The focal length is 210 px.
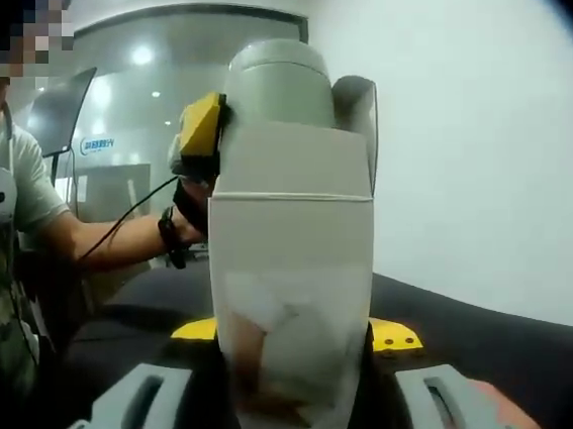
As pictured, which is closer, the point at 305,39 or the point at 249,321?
the point at 249,321

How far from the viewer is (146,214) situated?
2.726 ft

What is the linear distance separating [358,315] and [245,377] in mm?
55

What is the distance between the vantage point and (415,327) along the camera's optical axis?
252 millimetres

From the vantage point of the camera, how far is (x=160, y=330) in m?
0.242

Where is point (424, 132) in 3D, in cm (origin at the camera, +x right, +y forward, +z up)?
(33.4, 41.2, 20.5)

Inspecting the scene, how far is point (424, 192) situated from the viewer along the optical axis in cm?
42.8

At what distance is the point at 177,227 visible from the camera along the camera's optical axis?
23.4 centimetres

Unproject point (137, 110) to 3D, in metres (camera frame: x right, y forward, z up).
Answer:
(-0.747, 0.777, 0.524)

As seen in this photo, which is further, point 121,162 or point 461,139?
point 121,162

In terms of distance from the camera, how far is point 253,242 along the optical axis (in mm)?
71

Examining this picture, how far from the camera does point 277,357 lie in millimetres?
70

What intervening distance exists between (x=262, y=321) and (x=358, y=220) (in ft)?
0.169

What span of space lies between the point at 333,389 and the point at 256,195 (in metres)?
0.093

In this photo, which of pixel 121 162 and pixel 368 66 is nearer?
pixel 368 66

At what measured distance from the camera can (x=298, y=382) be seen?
0.229 ft

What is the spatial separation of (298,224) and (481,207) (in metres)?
0.432
